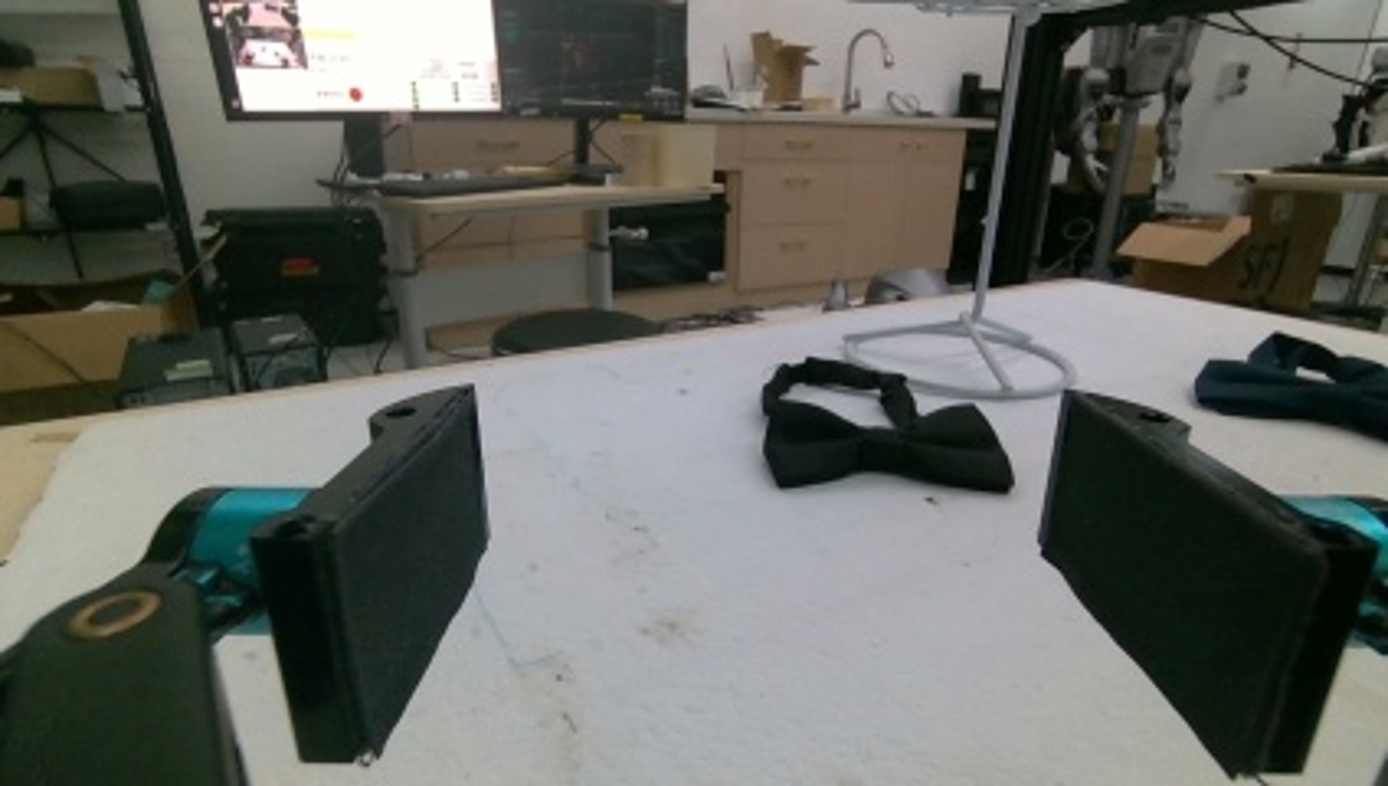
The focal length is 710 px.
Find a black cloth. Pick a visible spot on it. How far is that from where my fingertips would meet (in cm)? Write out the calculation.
Where the fingertips would meet: at (754, 439), depth ≈ 11.4 cm
Black cloth: at (941, 450), depth ≈ 29.2 cm
Forward = object depth − fingertip depth = 29.2 − 11.4 = 17.8 cm
Right of the fingertips ≈ 9.2 cm
Down from the fingertips ≈ 1.6 cm
Total distance = √(forward² + right² + down²) = √(17.8² + 9.2² + 1.6²) = 20.1 cm
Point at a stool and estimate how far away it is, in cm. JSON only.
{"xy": [564, 329], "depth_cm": 131.8}
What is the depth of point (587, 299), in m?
2.130
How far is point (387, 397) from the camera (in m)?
0.379
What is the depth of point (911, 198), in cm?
326.5
